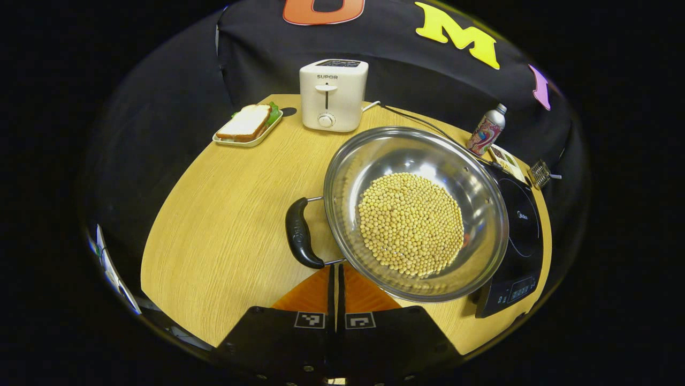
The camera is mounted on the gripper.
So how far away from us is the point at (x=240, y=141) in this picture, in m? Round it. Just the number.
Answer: 0.30
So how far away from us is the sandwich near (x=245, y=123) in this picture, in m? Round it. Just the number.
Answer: 0.30
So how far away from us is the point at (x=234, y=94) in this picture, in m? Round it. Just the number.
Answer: 0.48
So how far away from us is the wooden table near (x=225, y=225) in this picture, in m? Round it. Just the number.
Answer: 0.22
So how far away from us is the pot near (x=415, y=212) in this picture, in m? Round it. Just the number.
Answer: 0.24
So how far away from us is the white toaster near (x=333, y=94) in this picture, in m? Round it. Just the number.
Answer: 0.26
